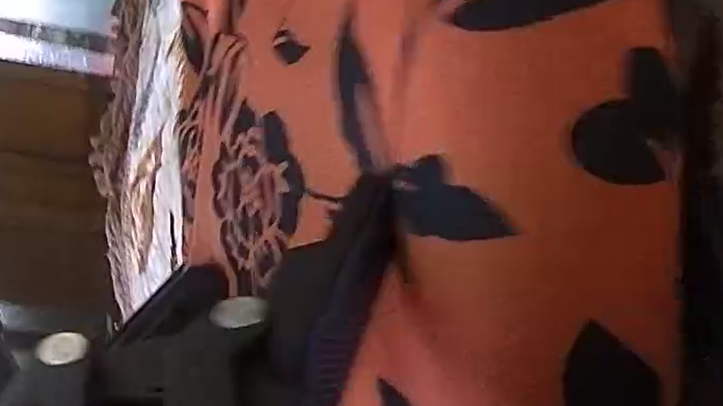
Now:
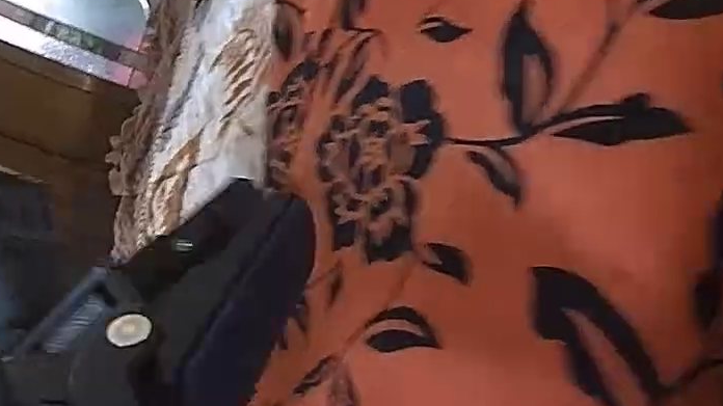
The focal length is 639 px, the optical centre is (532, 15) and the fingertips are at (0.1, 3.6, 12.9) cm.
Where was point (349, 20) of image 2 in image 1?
[232, 24]
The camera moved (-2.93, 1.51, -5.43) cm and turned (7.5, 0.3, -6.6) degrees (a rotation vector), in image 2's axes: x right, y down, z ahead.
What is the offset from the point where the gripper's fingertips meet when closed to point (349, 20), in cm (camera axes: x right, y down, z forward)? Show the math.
In image 1: (232, 24)
Lens distortion: too large to triangulate
Estimated depth ≈ 26.1 cm
Right of the camera ≈ -7.7 cm
Down from the camera ≈ 0.2 cm
From the fingertips = (right, down, depth) − fingertips = (-7.7, 0.2, 26.1) − (0.1, 3.6, 12.9) = (-7.8, -3.4, 13.2) cm
Between the fingers? no
